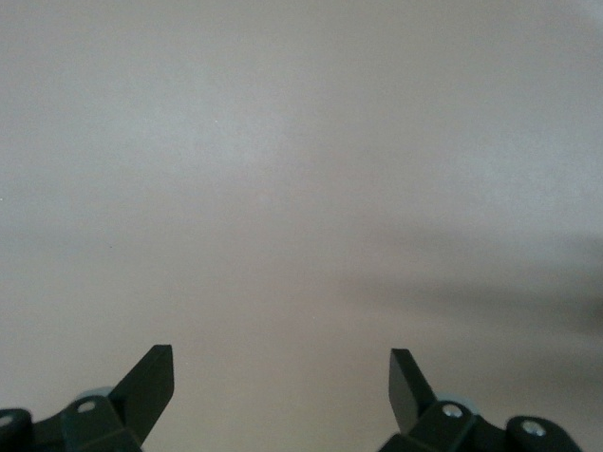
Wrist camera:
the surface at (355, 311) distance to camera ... 0.588 m
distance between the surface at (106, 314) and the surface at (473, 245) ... 0.607 m
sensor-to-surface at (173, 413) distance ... 0.627 m
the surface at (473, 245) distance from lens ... 0.566 m
